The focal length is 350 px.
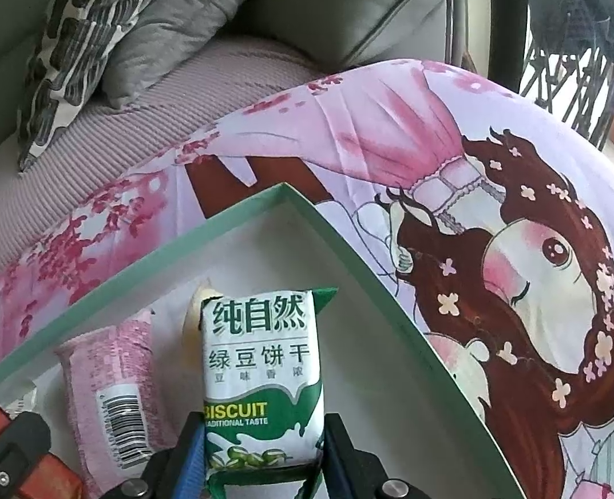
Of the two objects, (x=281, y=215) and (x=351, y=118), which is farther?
(x=351, y=118)

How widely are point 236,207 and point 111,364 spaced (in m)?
0.106

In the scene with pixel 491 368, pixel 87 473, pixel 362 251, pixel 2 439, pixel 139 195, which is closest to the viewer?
pixel 2 439

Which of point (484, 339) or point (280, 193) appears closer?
point (484, 339)

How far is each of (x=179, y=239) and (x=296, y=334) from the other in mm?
105

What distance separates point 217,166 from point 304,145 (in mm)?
68

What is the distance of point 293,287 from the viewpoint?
18.5cm

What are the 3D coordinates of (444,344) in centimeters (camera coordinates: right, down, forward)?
(6.7, 4.2, 15.6)

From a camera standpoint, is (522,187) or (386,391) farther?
(522,187)

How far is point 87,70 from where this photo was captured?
1.103 feet

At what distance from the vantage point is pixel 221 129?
0.302 metres

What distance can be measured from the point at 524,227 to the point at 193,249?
200mm

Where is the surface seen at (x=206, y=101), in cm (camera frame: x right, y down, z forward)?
(-10.3, -17.0, 35.9)

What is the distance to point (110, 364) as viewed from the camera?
0.428 ft

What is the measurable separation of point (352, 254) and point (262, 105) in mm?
221

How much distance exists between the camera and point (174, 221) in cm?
23.7

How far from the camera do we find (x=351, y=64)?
36.4 cm

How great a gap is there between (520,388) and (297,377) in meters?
0.112

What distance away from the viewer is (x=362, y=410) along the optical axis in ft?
0.464

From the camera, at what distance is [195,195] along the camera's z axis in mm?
250

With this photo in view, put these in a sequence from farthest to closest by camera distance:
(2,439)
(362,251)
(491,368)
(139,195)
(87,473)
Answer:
1. (139,195)
2. (362,251)
3. (491,368)
4. (87,473)
5. (2,439)

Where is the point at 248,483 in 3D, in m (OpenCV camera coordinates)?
(-0.018, 0.077, 0.096)

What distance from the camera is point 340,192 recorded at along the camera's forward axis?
22.9 centimetres
